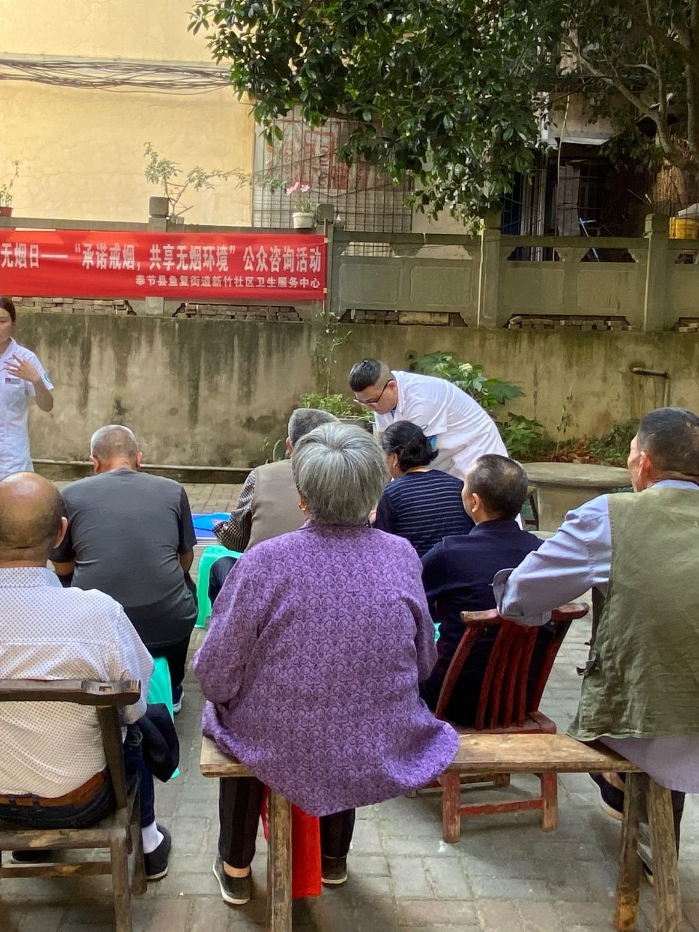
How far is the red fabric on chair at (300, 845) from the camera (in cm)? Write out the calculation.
Edge pixels: (293, 805), (297, 898)
True size ≈ 25.8 cm
Size in the image = √((297 - 293)² + (898 - 805)²) = 93 px
Focal length ≈ 980 px
Distance from the camera = focal length · true size / size in the image = 980 · 25.8 / 93 = 271.9 cm
